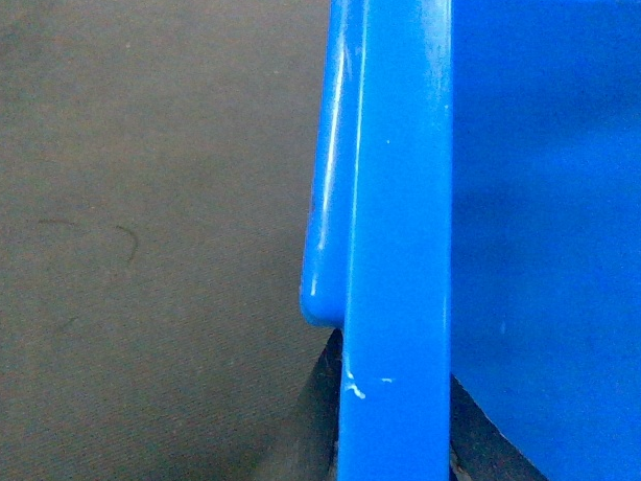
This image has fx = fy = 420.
[request] Need to know how much deeper pixel (244,259) is than pixel (426,173).
[reply] Roughly 11.8 inches
[request] How far does pixel (244,259) sit from pixel (447,458)?
[reply] Roughly 12.4 inches
[request] How far is it from pixel (628,6) over to pixel (426,173)?
[reply] Roughly 9.6 inches
